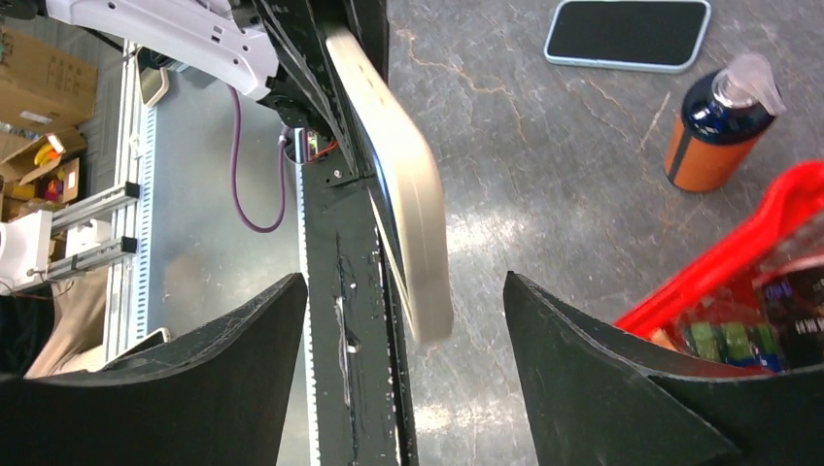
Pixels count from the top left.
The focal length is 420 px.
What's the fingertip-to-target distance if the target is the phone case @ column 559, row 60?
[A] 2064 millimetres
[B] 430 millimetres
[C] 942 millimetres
[B]
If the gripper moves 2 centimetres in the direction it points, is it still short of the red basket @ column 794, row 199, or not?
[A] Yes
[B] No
[A]
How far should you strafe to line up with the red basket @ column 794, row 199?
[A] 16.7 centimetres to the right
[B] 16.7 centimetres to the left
[A]
